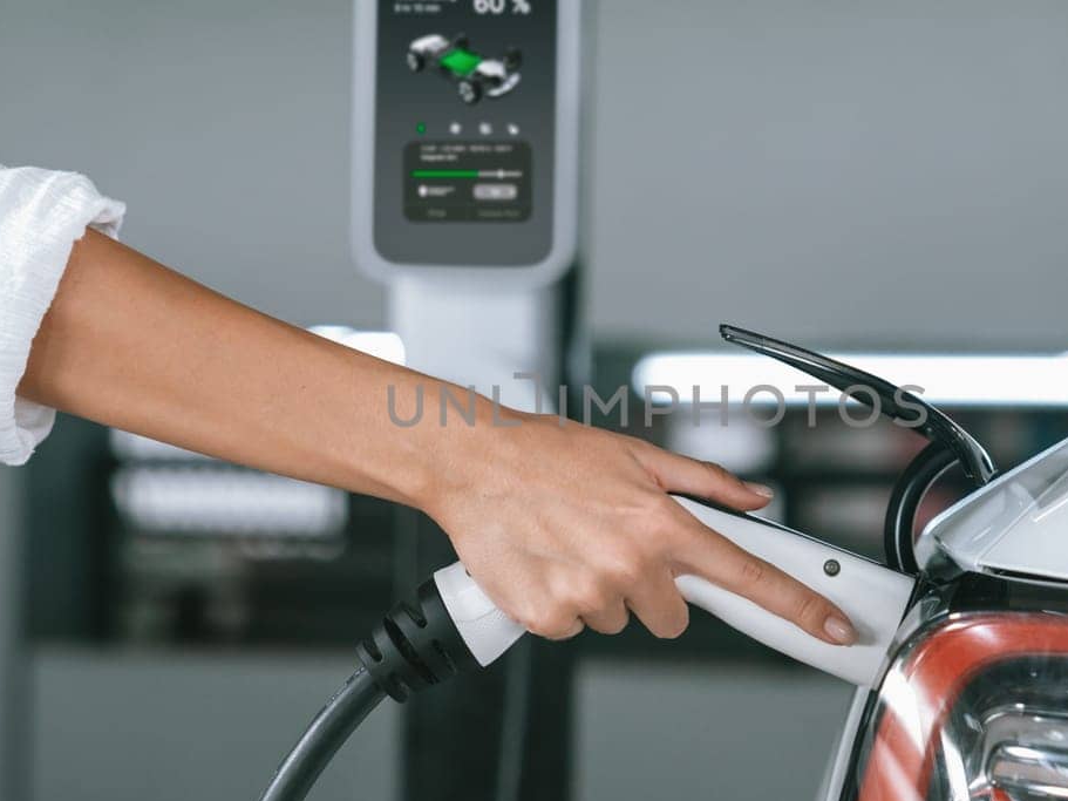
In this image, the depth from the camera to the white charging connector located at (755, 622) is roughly 1024 millimeters.
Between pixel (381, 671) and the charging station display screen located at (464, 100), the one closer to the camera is pixel (381, 671).
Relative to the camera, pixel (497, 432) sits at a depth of 1010 millimeters.
